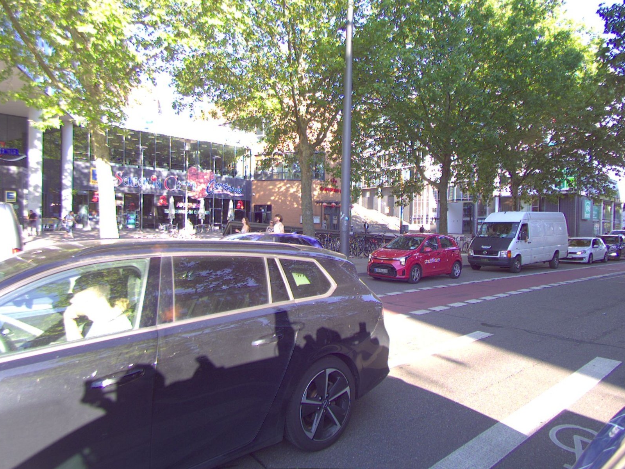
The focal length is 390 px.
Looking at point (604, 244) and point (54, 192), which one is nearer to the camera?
point (604, 244)

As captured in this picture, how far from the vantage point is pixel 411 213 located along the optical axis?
74.2 meters

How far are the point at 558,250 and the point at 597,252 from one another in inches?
189

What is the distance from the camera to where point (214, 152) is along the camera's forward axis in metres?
50.3

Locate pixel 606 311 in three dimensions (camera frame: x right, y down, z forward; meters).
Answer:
(5.65, 1.43, 7.54)

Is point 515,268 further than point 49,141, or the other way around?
point 49,141

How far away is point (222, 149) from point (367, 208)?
137ft

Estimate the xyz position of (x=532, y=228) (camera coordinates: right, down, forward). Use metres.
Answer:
(9.13, -0.23, 16.21)

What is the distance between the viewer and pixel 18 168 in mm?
28423

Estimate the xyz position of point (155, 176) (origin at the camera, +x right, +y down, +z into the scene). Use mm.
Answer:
(-16126, -5765, 39481)

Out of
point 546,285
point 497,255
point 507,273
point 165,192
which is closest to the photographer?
point 546,285

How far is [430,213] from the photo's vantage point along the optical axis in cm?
7145

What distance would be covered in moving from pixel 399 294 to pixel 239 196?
38103mm

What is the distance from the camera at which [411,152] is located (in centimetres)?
2756

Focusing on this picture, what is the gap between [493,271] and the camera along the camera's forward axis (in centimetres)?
1536

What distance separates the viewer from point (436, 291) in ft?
32.5

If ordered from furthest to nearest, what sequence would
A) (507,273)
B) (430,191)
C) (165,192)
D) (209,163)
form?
(430,191)
(209,163)
(165,192)
(507,273)

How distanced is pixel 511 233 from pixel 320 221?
99.4 ft

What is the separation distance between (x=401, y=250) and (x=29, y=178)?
27064 mm

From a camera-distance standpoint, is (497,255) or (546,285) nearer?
(546,285)

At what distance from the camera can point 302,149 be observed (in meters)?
18.6

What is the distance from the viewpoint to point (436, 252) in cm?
1232

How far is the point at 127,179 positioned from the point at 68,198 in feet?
18.1
